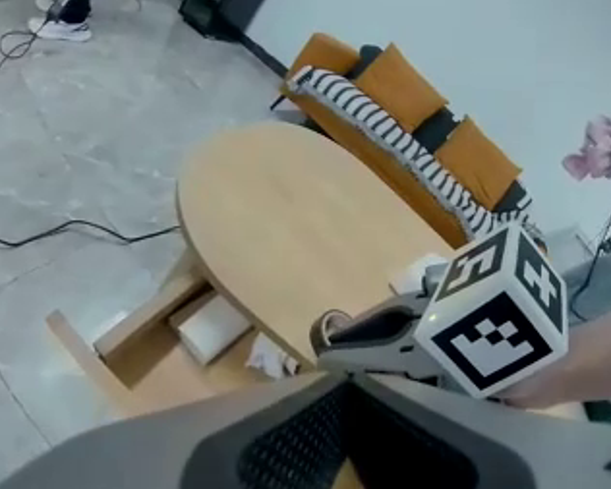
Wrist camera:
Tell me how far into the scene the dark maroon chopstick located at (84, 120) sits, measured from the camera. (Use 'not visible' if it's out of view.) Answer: not visible
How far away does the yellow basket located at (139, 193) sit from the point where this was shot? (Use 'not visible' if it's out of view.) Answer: not visible
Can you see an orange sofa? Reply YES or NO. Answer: YES
